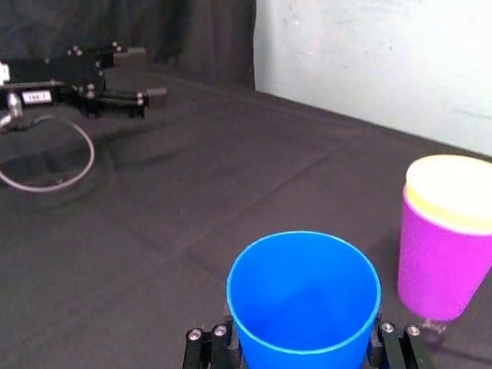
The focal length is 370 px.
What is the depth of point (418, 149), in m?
0.45
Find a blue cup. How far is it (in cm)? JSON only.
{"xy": [302, 300], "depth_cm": 18.2}
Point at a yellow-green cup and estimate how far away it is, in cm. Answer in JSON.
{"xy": [467, 191], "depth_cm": 20.0}
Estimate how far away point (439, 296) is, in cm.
22.3
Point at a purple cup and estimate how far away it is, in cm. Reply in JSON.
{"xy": [445, 266], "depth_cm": 20.5}
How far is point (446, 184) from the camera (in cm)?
20.6
